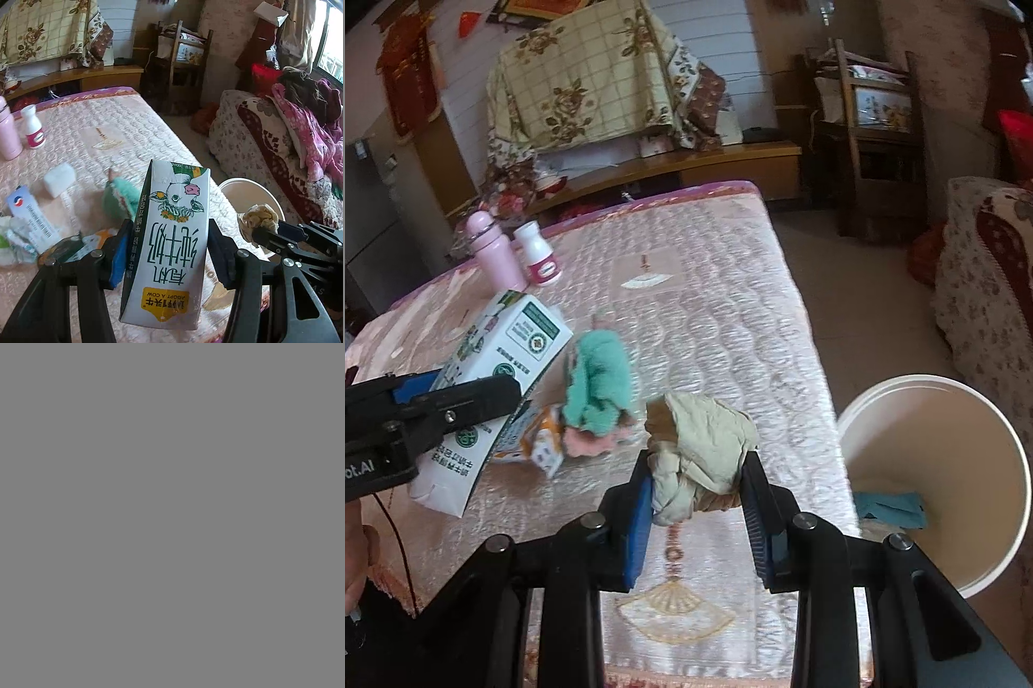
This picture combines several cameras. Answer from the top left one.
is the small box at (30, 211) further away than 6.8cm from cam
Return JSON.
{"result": true}
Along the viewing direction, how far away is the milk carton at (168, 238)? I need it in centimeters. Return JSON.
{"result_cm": 9.1}
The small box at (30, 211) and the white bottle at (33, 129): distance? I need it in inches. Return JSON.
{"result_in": 8.8}
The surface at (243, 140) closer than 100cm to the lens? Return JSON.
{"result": true}
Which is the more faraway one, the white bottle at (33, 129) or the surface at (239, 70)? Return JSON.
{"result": "surface at (239, 70)"}
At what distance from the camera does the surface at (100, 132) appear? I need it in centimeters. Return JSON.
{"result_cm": 38.2}
